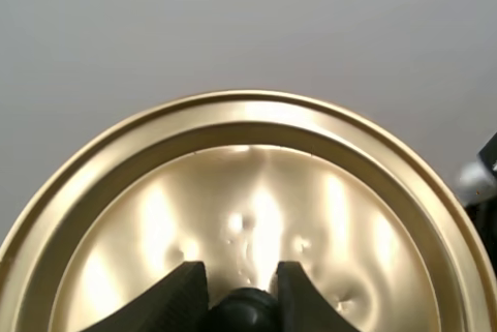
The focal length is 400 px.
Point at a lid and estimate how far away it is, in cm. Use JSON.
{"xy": [242, 180], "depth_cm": 14.9}
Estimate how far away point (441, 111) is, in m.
0.46
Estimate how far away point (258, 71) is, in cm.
40.8
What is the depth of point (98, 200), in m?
0.14
